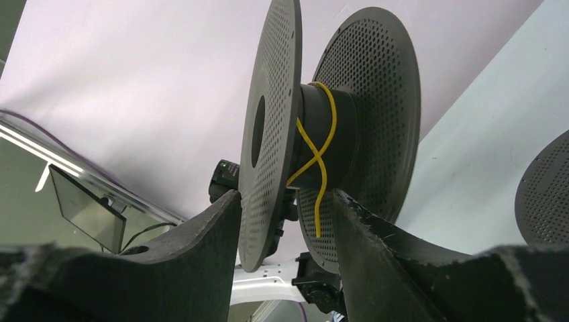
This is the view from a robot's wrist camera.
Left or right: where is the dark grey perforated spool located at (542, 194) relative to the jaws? right
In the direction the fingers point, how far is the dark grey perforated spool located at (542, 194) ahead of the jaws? Something like 87 millimeters.
